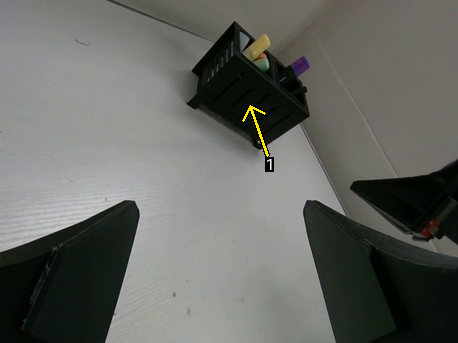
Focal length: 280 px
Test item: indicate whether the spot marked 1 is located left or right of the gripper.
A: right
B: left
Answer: A
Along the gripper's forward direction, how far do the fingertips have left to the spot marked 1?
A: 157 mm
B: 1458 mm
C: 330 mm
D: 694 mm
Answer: C
